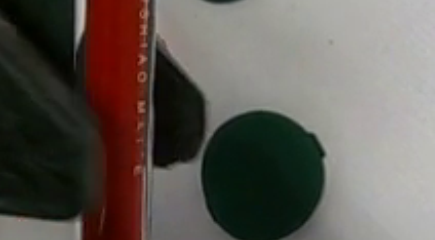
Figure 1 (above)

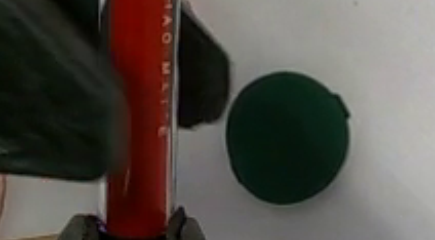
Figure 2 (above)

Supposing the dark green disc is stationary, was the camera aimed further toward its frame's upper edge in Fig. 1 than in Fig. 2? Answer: Yes
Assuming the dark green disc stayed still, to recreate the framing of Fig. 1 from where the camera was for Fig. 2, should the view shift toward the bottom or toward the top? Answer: Toward the top
